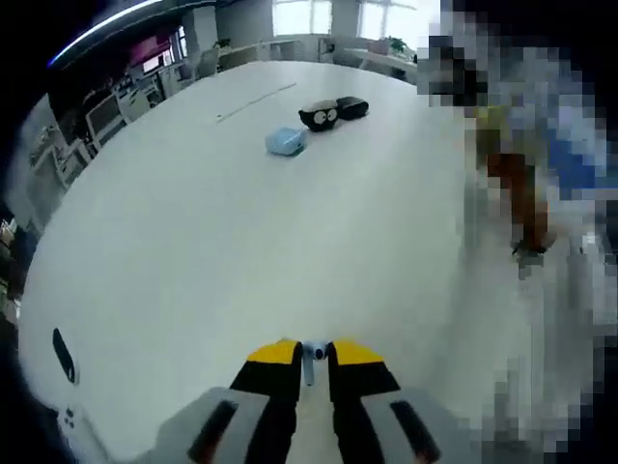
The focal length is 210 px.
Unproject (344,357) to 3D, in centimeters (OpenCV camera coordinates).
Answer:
(1.4, 5.2, 8.5)

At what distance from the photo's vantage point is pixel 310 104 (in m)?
0.261

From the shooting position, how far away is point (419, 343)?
0.478 ft

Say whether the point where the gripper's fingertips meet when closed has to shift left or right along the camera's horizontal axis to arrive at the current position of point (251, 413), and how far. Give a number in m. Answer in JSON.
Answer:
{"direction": "left", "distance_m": 0.017}

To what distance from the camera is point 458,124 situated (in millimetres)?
402

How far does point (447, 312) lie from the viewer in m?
0.158

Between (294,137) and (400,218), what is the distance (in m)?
0.174

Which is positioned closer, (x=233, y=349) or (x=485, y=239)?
(x=233, y=349)

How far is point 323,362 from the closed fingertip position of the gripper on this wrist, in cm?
4.4

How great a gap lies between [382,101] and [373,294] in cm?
48.8

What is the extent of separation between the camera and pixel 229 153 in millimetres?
267

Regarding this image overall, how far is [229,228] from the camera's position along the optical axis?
20.0cm

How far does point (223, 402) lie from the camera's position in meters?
0.049

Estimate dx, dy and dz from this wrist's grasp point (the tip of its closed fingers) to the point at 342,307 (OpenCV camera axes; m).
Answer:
(0.026, 0.002, 0.039)

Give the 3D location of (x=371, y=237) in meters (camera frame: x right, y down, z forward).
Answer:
(0.057, -0.008, 0.198)

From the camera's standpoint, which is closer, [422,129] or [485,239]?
[485,239]

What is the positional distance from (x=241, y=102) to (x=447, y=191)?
470 millimetres

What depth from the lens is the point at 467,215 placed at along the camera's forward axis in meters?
0.221

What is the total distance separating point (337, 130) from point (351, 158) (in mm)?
81

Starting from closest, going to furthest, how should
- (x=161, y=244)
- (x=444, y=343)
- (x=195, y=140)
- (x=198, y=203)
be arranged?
(x=444, y=343) < (x=161, y=244) < (x=198, y=203) < (x=195, y=140)

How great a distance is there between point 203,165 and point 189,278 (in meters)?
0.178

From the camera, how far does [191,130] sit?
320 mm

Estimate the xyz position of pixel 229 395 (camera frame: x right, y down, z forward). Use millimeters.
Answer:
(-30, 53, 52)

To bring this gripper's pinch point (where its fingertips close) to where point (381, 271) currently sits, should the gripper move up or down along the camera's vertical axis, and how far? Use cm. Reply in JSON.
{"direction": "up", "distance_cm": 2.7}

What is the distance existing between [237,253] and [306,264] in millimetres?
68

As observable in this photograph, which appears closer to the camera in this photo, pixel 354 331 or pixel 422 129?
pixel 354 331

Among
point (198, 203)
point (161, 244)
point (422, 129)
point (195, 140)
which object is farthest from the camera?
point (422, 129)
